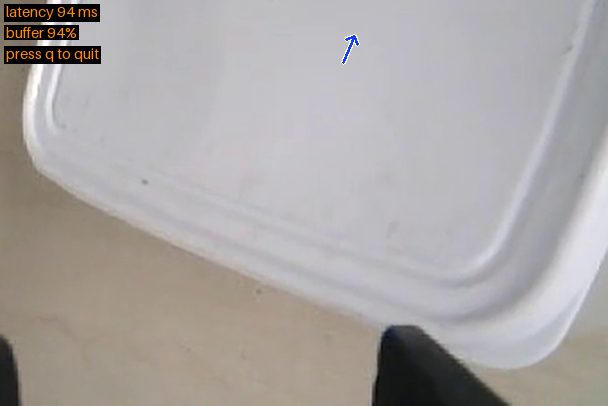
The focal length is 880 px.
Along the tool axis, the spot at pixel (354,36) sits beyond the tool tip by 11 cm.
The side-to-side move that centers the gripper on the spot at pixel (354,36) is 4 cm to the right.
